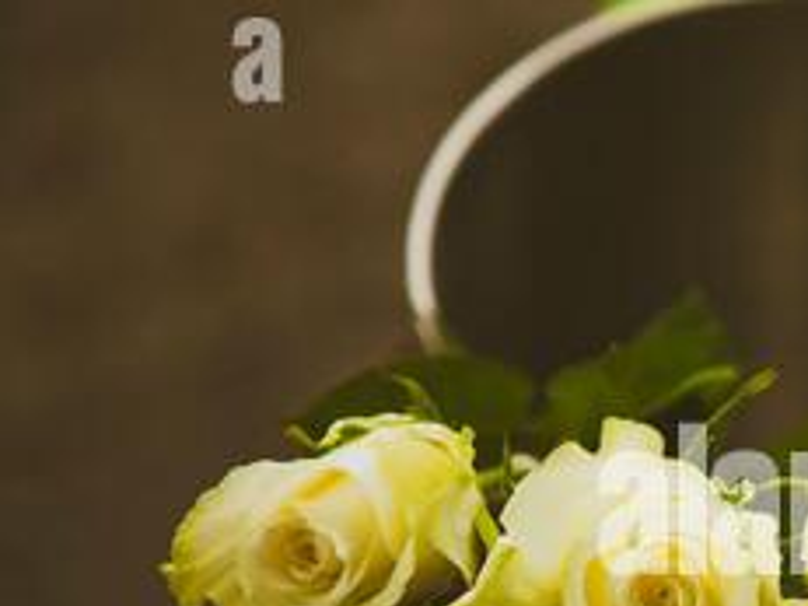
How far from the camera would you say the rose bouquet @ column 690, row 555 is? Roughly 597 mm from the viewpoint.
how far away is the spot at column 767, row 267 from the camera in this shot Looks like 864 mm.
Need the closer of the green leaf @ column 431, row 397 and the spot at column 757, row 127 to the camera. The green leaf @ column 431, row 397 is closer.
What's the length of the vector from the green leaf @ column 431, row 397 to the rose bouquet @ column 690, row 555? Estimated: 125 mm.
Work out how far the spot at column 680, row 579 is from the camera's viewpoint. It's about 601 mm away.
